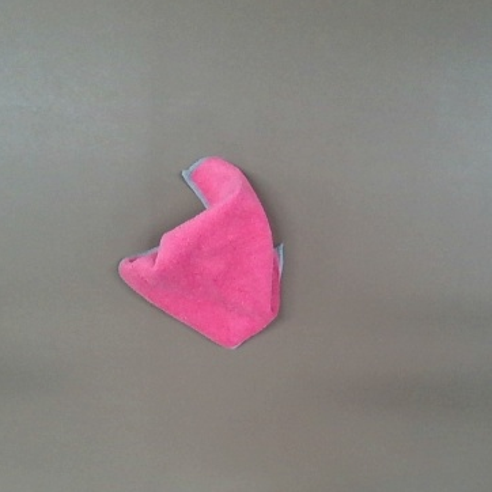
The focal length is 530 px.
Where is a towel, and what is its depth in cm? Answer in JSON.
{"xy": [211, 272], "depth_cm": 53.9}
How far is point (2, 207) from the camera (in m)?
0.553
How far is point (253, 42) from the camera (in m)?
0.513
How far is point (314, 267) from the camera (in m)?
0.574
